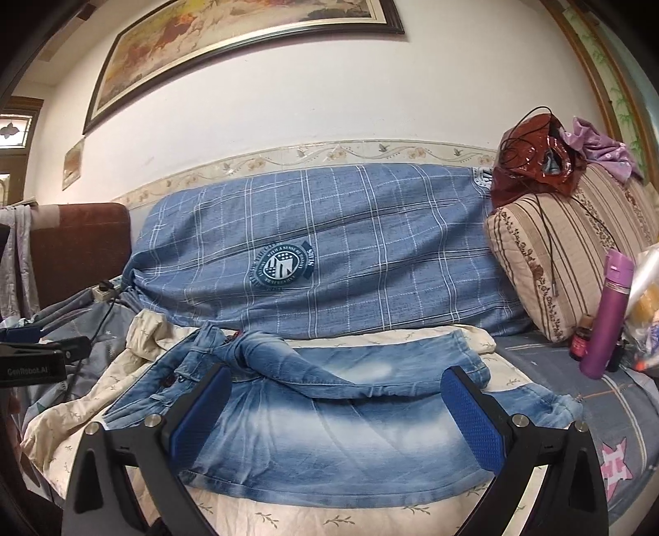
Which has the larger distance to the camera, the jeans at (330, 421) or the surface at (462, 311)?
the surface at (462, 311)

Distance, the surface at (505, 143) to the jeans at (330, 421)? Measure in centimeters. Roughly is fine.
73 centimeters

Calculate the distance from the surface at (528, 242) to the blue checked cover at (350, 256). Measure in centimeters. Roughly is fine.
39 centimeters

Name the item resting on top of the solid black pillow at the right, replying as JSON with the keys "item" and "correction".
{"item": "a shiny dark red bag", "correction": "The pillow is not solid black; it is beige with patterned stripes."}

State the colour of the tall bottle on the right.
Purple

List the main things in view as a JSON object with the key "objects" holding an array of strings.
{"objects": ["jeans", "sofa", "checked cover", "striped pillow", "shiny bag", "bottle", "framed picture", "cloth", "black cable", "gripper fingers"]}

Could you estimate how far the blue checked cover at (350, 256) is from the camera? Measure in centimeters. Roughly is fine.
58 centimeters

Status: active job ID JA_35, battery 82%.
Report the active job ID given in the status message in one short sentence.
The active job ID is JA_35.

